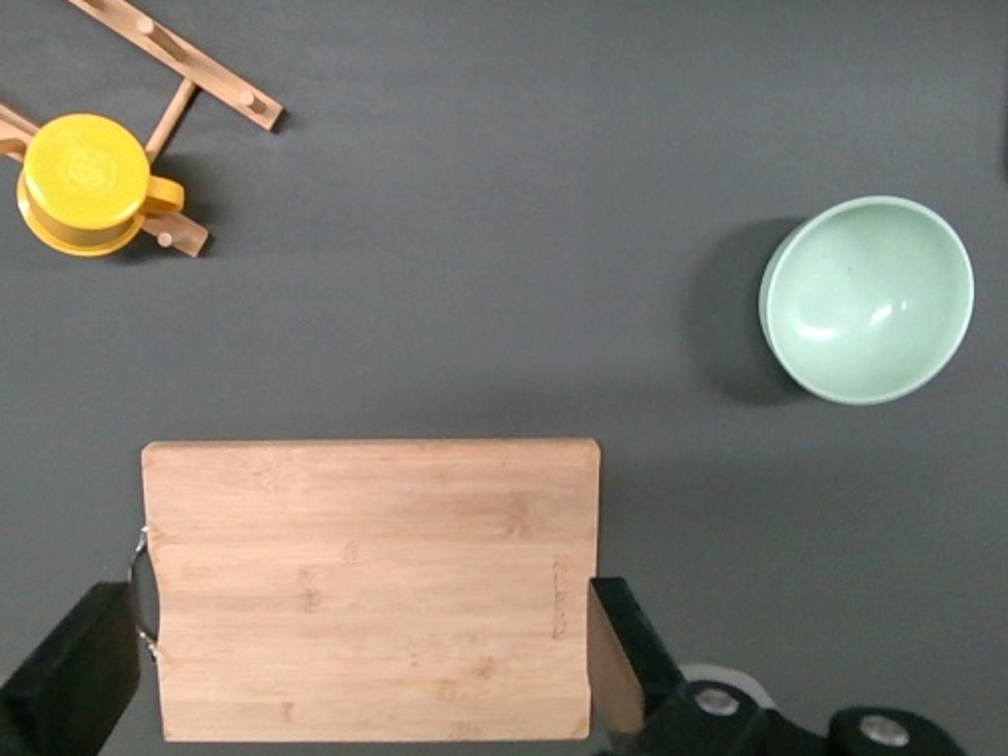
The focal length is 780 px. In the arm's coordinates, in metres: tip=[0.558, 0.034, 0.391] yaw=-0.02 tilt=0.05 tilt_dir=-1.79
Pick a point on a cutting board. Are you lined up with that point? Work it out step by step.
Cutting board: pixel (370, 587)
Going straight down, the gripper lands at: (405, 346)
Error right in the picture ≈ -0.028 m
Error up in the picture ≈ -0.180 m
Picture right, in the arm's axes = (cos(yaw), sin(yaw)) = (cos(-0.02), sin(-0.02)) = (1.000, -0.020)
Picture up, in the arm's axes = (-sin(yaw), cos(yaw)) = (0.020, 1.000)
Move = error right · picture right + error up · picture up = -0.028 · (1.000, -0.020) + (-0.180) · (0.020, 1.000) = (-0.032, -0.179) m
New position = tip + move = (0.558, 0.034) + (-0.032, -0.179) = (0.526, -0.145) m
Distance to move = √((-0.032)² + (-0.179)²) = 0.182 m
Lined up (within 0.02 m)? 0.182 ≥ 0.02, so no
